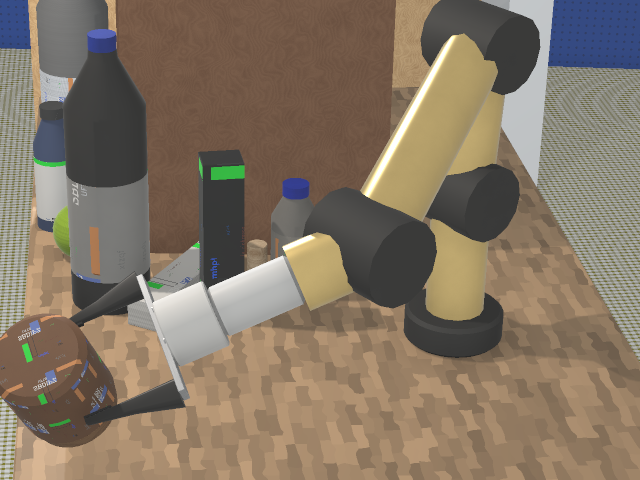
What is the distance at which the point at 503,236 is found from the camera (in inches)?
78.63

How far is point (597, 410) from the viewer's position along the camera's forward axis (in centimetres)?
164.7

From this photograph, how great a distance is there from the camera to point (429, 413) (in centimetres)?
163.5

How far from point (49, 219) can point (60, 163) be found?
2.98 inches

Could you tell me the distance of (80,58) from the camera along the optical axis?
6.583 ft

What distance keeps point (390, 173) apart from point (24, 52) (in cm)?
390.5

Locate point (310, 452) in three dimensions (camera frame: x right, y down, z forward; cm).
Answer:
(-0.9, 20.4, 156.8)

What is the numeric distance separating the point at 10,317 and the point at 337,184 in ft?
6.298

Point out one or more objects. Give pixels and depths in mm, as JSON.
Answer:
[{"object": "bottle", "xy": [105, 174], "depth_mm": 1723}, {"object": "jar", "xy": [54, 379], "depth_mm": 1373}]

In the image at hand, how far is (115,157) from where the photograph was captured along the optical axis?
1717mm

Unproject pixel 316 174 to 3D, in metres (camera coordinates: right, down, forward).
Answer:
(-0.004, -0.076, 1.893)

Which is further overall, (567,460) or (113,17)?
(113,17)

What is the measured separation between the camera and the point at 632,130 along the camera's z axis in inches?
186.21

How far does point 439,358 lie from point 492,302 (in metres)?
0.093

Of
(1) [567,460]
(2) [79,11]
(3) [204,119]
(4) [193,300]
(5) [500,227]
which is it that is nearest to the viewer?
(4) [193,300]

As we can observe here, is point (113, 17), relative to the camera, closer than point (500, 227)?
No

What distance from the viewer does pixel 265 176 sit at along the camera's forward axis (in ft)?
6.211

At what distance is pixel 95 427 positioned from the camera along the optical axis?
4.712ft
